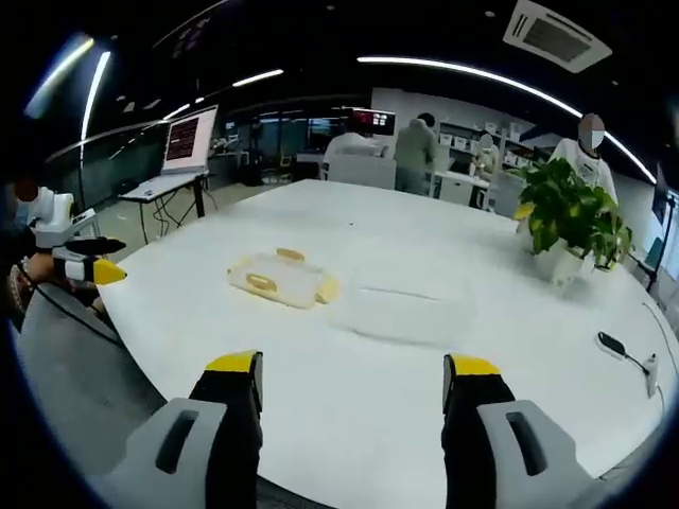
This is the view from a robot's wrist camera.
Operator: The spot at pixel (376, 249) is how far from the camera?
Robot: 51.3cm
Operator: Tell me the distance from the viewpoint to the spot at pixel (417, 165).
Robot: 239.8cm
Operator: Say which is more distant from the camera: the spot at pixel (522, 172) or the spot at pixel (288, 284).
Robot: the spot at pixel (522, 172)
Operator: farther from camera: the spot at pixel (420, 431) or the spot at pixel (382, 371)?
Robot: the spot at pixel (382, 371)
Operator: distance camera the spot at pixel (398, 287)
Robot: 39.0cm
